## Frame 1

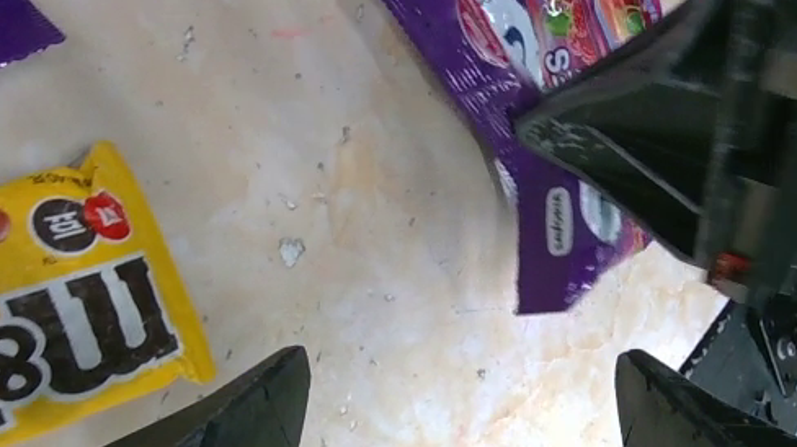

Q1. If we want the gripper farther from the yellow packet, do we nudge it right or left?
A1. right

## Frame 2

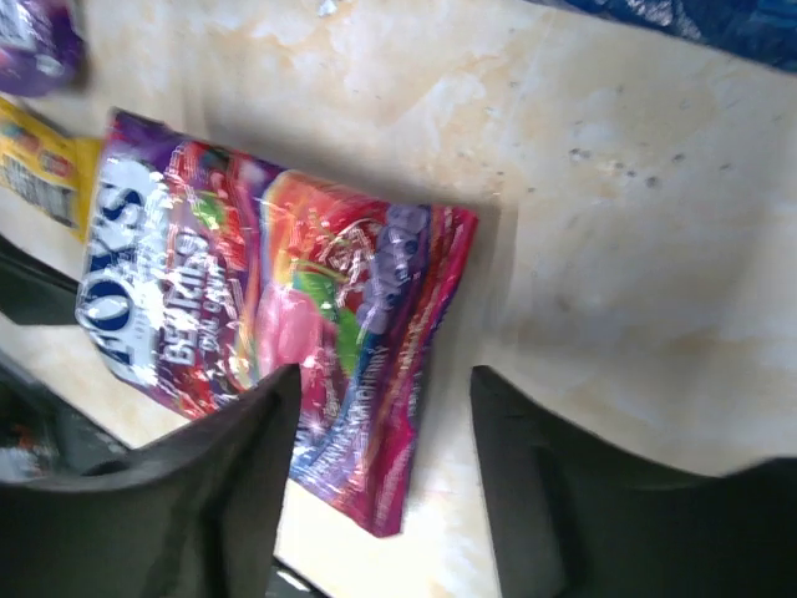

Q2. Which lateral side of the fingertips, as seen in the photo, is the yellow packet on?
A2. left

